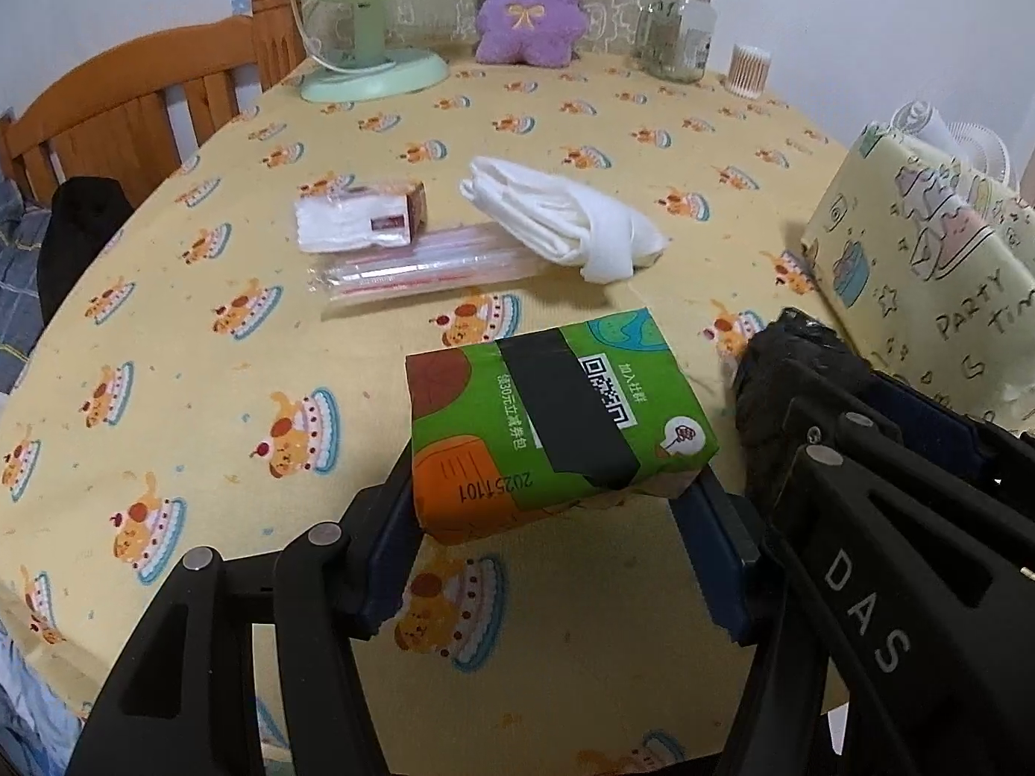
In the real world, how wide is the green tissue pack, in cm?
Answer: Width-wise, the green tissue pack comes in at 6.7 cm.
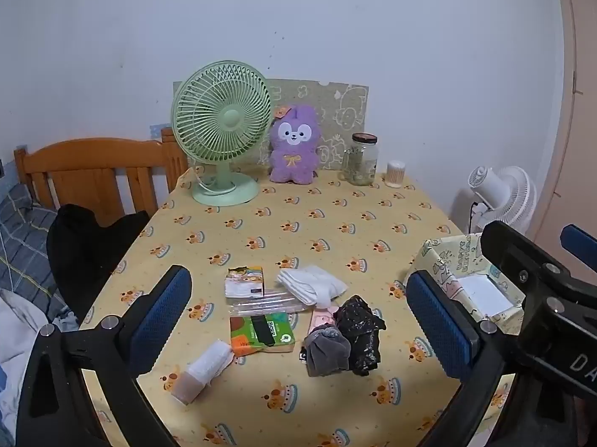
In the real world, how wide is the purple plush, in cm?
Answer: Width-wise, the purple plush comes in at 12.9 cm.
